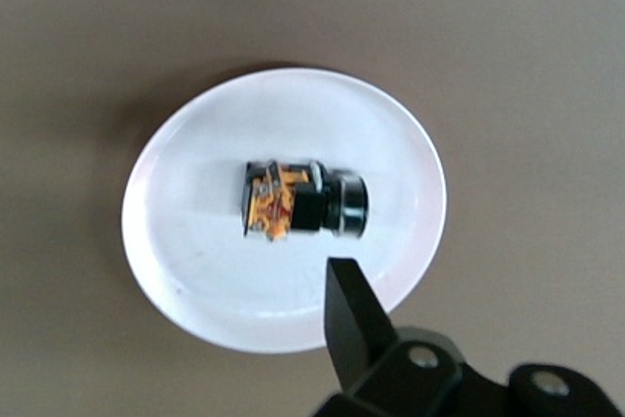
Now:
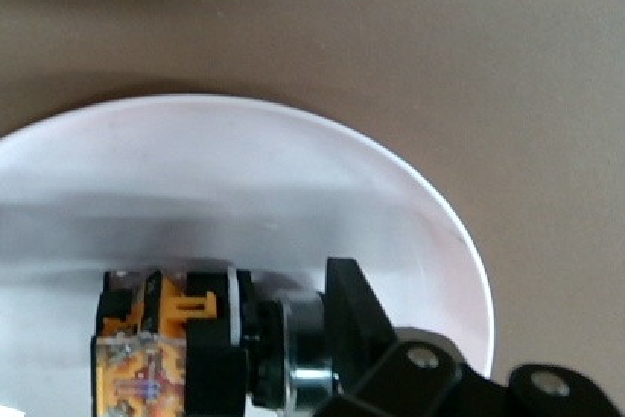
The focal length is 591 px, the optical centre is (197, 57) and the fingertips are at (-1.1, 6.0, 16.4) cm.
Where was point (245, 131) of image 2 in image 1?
[326, 89]
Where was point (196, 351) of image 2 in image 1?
[299, 194]
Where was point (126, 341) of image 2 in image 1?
[266, 187]
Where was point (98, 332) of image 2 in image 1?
[250, 184]
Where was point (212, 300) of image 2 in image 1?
[305, 174]
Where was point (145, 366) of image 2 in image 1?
[273, 200]
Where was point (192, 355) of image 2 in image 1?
[297, 196]
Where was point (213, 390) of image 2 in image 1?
[305, 217]
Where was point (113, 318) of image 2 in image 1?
[256, 178]
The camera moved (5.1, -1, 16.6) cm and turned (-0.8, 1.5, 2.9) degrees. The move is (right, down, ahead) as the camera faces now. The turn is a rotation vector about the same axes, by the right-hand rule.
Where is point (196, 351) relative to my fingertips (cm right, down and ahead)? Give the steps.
Match in image 1: (299, 194)
Lens distortion: small
Corrected for the turn = (299, 194) rotated by (0.8, -1.5, -2.9) degrees = (289, 180)
Parallax in y = 180 − 351 = -171 px
Pixels from centre = 180 − 57 = 123 px
Depth = (focal length × move down − pixels from centre × move ahead) / parallax = (591 × (-1) − 123 × 16.6) / (-171) = (-591 − 2041.8) / (-171) = -2632.8 / (-171) = 15.4 cm
Right of the camera = (x − centre x) × depth / focal length = (196 − 197) × 15.4 / 591 = 0.0 cm
Down from the camera = (y − centre y) × depth / focal length = (351 − 57) × 15.4 / 591 = 7.7 cm
Offset = (right, down, depth) − fingertips = (0.0, 7.7, 15.4) − (-1.1, 6.0, 16.4) = (1.1, 1.7, -1.0) cm
Between the fingers? maybe
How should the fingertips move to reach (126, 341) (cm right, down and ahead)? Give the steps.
Match in image 1: (266, 187)
Lens distortion: small
Corrected for the turn = (266, 187) rotated by (0.8, -1.5, -2.9) degrees = (256, 175)
Parallax in y = 175 − 341 = -166 px
Pixels from centre = 175 − 57 = 118 px
Depth = (focal length × move down − pixels from centre × move ahead) / parallax = (591 × (-1) − 118 × 16.6) / (-166) = (-591 − 1958.8) / (-166) = -2549.8 / (-166) = 15.4 cm
Right of the camera = (x − centre x) × depth / focal length = (126 − 197) × 15.4 / 591 = -1.9 cm
Down from the camera = (y − centre y) × depth / focal length = (341 − 57) × 15.4 / 591 = 7.4 cm
Offset = (right, down, depth) − fingertips = (-1.9, 7.4, 15.4) − (-1.1, 6.0, 16.4) = (-0.8, 1.4, -1.0) cm
Between the fingers? maybe
